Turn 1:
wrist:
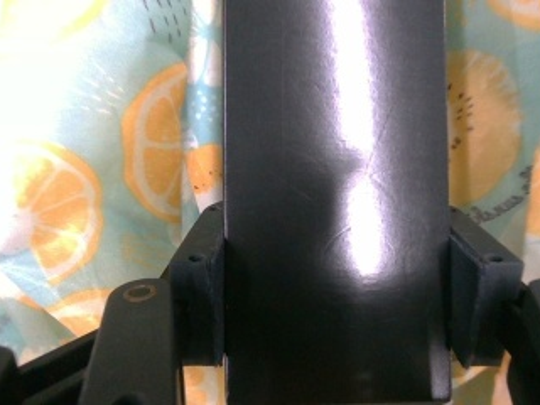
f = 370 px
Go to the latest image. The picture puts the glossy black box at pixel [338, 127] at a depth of eighty-four millimetres.
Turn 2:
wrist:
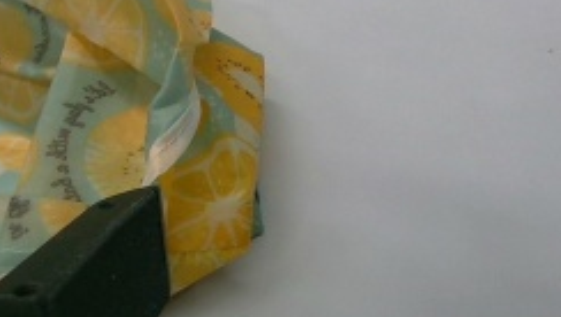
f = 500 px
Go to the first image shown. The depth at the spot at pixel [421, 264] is eighty-one millimetres.
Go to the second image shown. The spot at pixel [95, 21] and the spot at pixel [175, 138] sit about fifty-nine millimetres from each other.
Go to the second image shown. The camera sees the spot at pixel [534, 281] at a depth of one hundred sixty-six millimetres.
